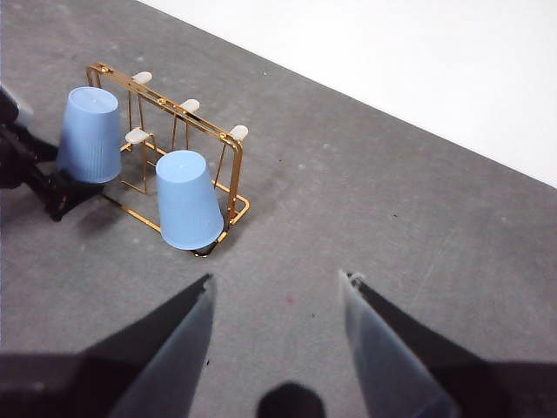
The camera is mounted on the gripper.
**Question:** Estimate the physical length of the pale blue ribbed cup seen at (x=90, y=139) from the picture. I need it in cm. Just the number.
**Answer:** 11

